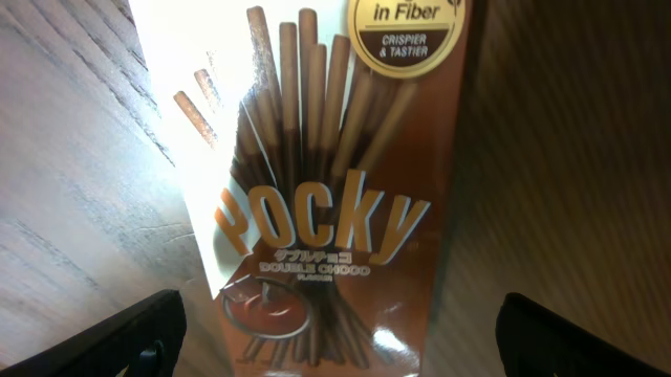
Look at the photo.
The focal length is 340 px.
distance, fingertips to the Pocky box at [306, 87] (cm):
6.0
